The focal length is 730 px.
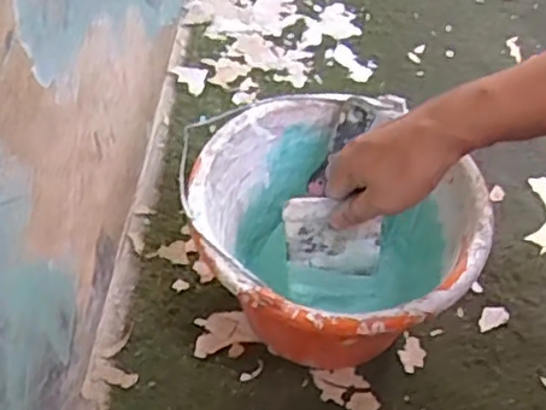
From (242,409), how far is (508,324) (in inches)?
10.86

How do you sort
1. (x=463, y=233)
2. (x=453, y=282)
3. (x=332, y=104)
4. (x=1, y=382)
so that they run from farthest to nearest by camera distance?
(x=332, y=104), (x=463, y=233), (x=453, y=282), (x=1, y=382)

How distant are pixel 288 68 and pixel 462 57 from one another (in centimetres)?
23.2

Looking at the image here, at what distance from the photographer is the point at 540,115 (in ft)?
1.53

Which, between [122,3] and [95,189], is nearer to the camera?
[95,189]

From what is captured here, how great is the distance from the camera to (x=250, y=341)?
26.56 inches

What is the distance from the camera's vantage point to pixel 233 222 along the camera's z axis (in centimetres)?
66.9

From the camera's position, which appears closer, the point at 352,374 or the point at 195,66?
the point at 352,374

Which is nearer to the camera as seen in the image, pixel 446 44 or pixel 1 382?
pixel 1 382

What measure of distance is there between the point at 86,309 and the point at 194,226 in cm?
14.0

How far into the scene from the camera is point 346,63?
3.100ft

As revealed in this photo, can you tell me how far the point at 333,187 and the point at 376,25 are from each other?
1.632ft

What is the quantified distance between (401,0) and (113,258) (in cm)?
57.5

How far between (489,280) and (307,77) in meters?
0.35

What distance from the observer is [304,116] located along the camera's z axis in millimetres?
677

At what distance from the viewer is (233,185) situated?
667 mm

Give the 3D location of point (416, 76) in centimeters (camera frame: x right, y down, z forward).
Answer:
(18.5, -16.5, 93.6)

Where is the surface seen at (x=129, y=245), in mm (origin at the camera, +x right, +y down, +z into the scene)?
(-148, 42, 747)

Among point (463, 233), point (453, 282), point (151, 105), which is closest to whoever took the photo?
point (453, 282)

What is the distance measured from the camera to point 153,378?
2.124 ft

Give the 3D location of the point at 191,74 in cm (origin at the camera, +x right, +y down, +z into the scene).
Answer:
(-10.3, -16.4, 90.9)

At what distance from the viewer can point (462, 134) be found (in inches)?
18.91

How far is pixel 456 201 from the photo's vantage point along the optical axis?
2.081ft
